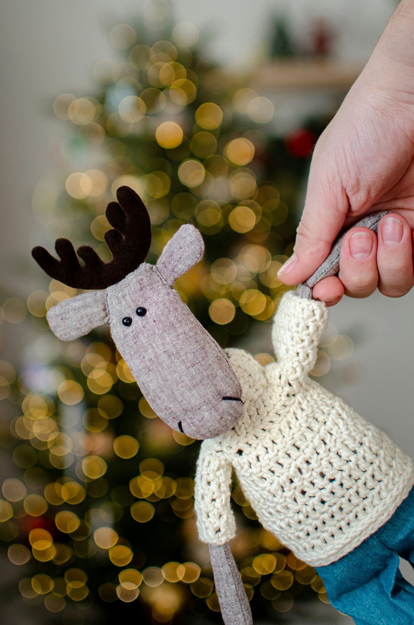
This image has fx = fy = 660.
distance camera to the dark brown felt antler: 0.361 meters
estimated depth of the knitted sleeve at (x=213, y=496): 0.389 meters
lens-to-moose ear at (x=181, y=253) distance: 0.361 meters
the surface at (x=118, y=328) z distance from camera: 0.366 meters
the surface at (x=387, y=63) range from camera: 0.413 meters
